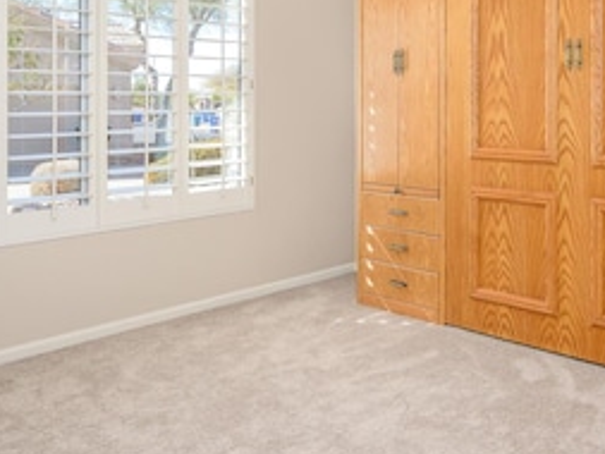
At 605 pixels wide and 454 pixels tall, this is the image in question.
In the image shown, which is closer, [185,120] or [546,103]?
[546,103]

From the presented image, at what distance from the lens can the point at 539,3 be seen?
3.11 metres

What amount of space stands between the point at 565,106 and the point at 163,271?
7.84ft

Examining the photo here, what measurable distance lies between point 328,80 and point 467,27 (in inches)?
60.0

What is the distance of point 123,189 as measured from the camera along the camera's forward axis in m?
4.10

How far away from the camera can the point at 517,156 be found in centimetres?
331

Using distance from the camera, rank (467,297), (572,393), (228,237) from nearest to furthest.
(572,393) < (467,297) < (228,237)

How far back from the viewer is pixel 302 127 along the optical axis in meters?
4.76

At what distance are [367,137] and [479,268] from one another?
1.07m

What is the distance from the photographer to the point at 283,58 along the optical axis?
459 centimetres

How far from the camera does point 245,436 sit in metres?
2.84

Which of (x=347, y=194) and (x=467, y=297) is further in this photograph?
(x=347, y=194)

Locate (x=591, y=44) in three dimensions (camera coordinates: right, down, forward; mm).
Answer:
(1264, -798, 2907)

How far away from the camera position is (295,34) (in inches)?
182

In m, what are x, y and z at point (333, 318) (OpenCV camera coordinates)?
(0.20, 0.49, 4.13)

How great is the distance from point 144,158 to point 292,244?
1144 mm

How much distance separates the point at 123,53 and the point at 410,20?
4.93 ft

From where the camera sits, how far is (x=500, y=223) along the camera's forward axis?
3.47m

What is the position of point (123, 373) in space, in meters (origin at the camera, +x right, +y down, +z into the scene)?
(-0.74, 0.62, 3.58)

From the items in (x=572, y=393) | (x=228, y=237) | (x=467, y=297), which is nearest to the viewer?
(x=572, y=393)

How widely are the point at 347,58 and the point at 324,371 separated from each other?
7.79 ft

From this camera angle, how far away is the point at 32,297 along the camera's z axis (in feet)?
12.8

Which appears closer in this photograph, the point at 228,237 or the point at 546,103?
the point at 546,103
